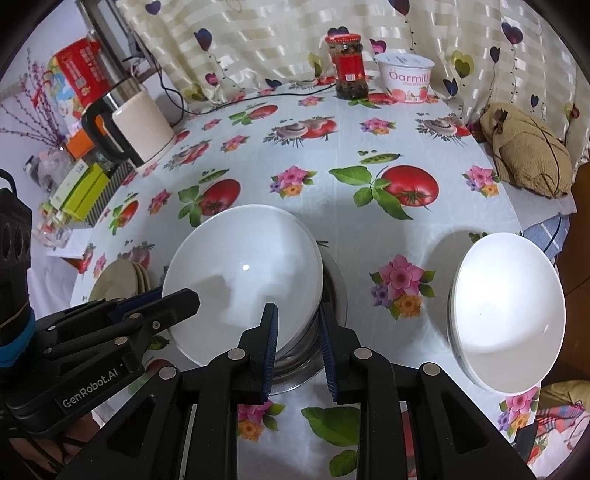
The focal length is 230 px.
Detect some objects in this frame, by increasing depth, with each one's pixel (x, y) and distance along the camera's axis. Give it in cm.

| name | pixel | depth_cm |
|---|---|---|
| stainless steel bowl | [304, 360] | 13.2 |
| electric kettle | [138, 132] | 37.7 |

